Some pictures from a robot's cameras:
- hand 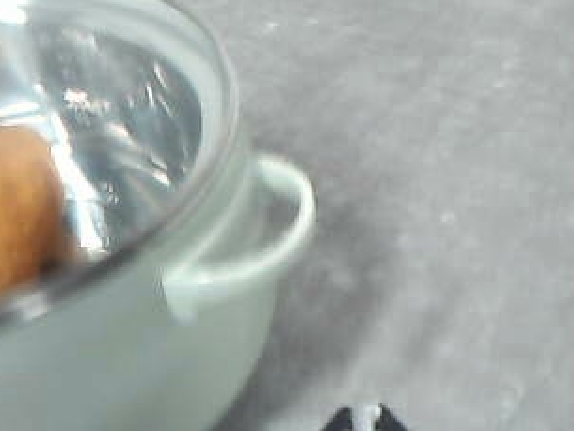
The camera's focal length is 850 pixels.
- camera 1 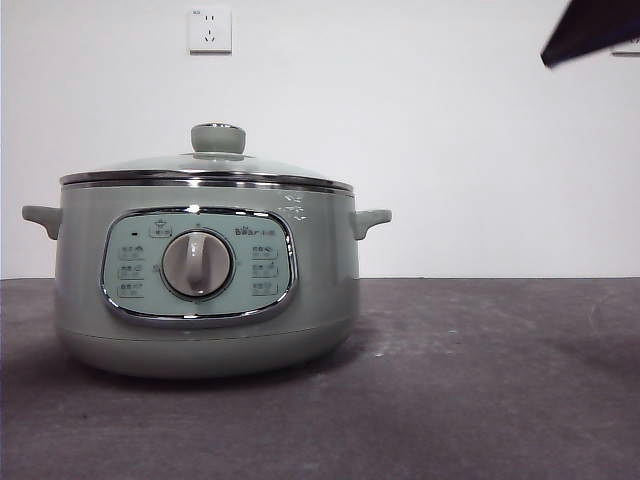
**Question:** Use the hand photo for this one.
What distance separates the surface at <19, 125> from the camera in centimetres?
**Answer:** 42.6 centimetres.

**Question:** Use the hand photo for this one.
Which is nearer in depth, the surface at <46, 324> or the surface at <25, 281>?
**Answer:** The surface at <46, 324>.

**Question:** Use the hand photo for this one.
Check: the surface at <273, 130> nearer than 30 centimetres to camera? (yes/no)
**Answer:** No.

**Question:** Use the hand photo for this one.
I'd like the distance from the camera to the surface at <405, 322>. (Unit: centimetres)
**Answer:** 41.8 centimetres.

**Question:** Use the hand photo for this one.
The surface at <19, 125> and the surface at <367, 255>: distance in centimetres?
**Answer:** 18.5 centimetres.

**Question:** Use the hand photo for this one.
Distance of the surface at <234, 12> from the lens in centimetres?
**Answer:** 65.8 centimetres.

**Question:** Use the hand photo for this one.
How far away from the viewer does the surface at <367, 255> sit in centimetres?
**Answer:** 45.6 centimetres.

